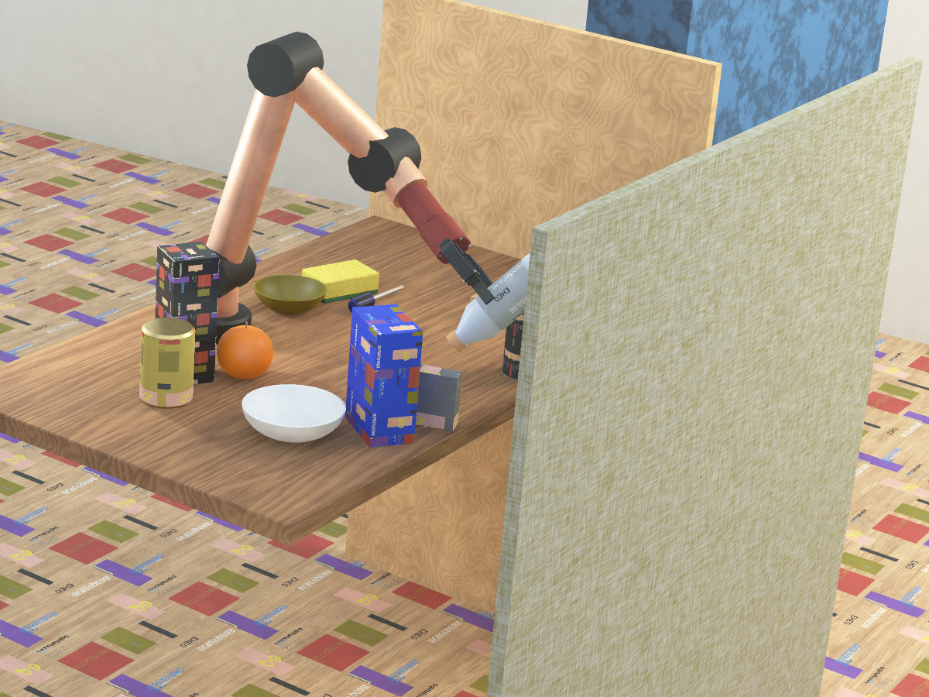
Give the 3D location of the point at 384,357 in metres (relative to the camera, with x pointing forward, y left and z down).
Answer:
(3.051, 0.108, 0.012)

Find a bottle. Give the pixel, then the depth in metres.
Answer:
(496, 310), 3.171 metres

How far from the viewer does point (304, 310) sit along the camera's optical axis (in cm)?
350.9

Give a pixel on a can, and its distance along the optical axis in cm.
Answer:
(167,362), 313.0 cm

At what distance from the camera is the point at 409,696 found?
12.472 ft

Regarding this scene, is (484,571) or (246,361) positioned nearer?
(246,361)

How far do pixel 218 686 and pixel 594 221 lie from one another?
4.874 ft

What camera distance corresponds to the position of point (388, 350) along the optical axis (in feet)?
10.002

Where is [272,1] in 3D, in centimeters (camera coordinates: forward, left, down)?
(600.2, 50.8, -91.8)

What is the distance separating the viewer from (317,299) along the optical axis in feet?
11.490

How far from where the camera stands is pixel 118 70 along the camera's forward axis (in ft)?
20.635

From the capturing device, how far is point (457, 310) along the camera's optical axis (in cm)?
359.2

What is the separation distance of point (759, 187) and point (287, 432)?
2.320 ft

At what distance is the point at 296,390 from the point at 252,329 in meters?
0.141

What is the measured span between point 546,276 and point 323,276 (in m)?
1.093

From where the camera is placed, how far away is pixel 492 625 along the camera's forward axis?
4.047 meters

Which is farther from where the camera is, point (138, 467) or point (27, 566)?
point (27, 566)

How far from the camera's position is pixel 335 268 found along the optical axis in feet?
11.885

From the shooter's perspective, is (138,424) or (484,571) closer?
(138,424)
